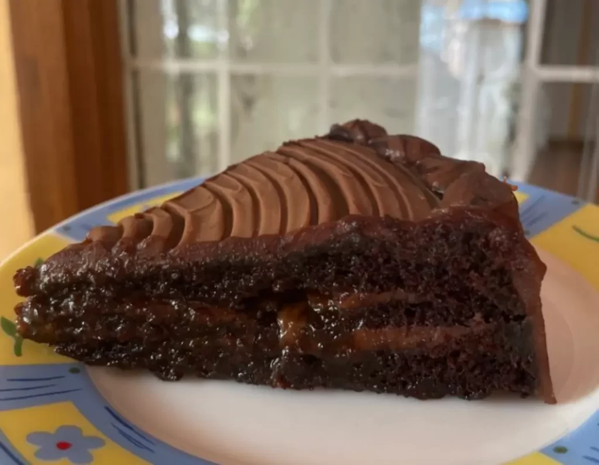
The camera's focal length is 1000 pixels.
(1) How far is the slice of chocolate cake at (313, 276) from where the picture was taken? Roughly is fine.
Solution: 24 cm
